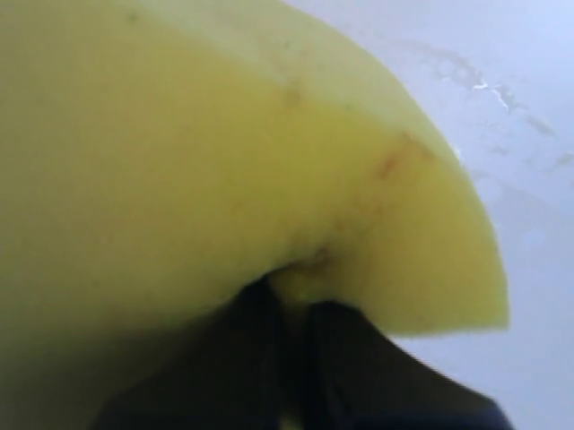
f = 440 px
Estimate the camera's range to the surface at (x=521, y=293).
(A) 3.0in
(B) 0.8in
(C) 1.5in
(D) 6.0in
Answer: D
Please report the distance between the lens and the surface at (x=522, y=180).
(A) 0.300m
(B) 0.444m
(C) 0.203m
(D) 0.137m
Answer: D
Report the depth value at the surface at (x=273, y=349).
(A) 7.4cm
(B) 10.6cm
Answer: A
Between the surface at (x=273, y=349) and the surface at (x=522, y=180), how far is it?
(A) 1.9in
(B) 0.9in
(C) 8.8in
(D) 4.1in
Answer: D
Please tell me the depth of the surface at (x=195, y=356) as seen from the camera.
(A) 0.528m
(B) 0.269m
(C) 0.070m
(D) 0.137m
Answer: C
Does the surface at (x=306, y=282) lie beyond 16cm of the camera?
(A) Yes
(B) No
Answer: B
